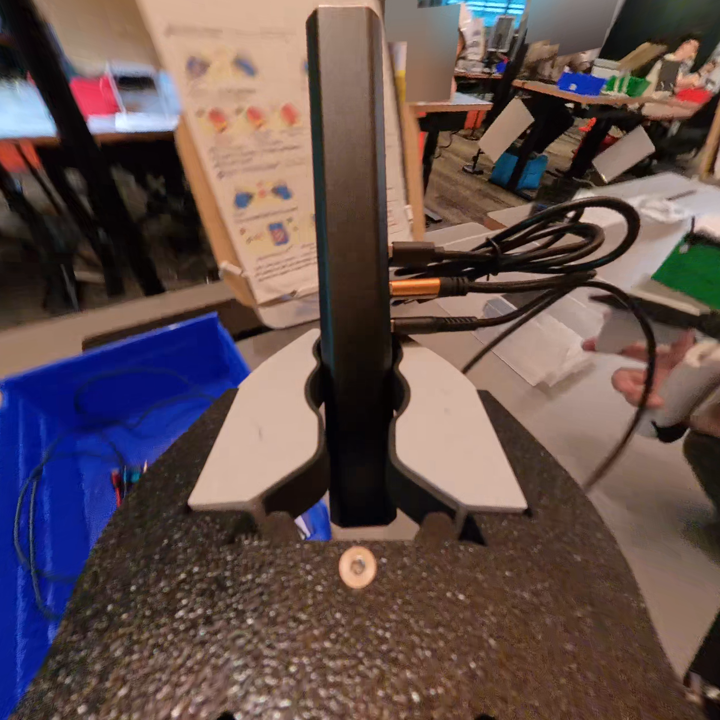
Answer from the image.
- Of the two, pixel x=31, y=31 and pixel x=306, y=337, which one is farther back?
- pixel x=31, y=31
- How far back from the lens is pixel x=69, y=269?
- 1306 mm
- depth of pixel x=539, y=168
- 3011 mm
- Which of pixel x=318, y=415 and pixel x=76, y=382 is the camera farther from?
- pixel x=76, y=382
